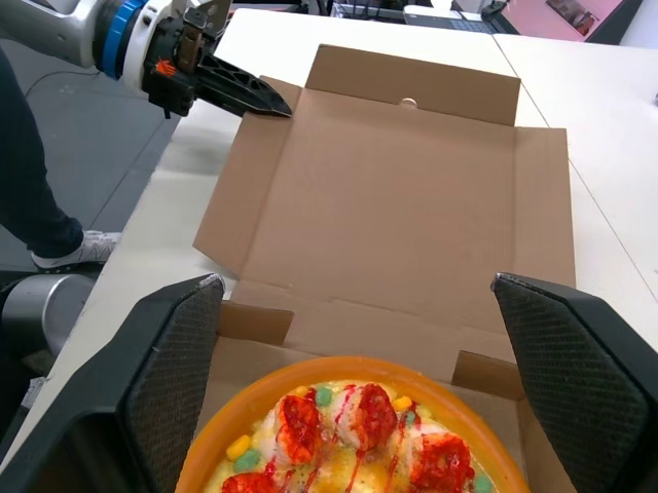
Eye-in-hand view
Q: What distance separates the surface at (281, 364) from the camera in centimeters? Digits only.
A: 23.9
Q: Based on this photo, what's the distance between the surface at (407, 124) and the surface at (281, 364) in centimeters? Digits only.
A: 21.1
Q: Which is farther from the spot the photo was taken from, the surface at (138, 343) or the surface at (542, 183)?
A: surface at (542, 183)
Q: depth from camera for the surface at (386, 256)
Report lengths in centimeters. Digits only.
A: 28.3
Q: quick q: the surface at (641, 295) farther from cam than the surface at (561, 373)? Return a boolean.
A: True
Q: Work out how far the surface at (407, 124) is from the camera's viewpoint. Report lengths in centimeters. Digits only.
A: 32.6
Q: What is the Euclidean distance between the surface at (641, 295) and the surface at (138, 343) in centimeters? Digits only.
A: 35.3
